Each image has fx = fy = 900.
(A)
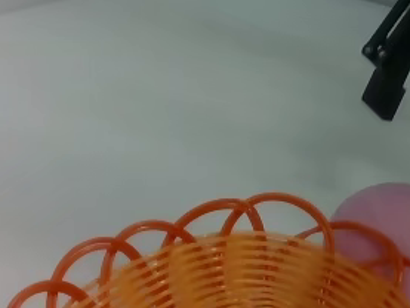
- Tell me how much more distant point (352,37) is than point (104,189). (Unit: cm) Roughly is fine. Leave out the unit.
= 29
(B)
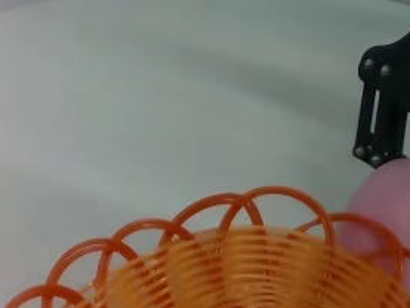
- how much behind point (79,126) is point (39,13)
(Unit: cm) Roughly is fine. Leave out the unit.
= 17
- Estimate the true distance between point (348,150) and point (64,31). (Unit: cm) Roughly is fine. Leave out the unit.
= 24
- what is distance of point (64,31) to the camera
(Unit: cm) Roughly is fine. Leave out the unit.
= 65
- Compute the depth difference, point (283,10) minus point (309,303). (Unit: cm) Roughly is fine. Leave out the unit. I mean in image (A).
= 45
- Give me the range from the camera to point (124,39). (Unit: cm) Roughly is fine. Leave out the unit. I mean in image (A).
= 66
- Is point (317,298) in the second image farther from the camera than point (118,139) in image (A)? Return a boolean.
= False
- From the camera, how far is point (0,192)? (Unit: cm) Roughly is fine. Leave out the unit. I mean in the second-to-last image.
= 44
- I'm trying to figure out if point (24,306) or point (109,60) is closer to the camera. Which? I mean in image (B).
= point (24,306)
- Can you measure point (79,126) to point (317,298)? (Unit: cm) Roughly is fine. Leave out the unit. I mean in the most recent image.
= 22
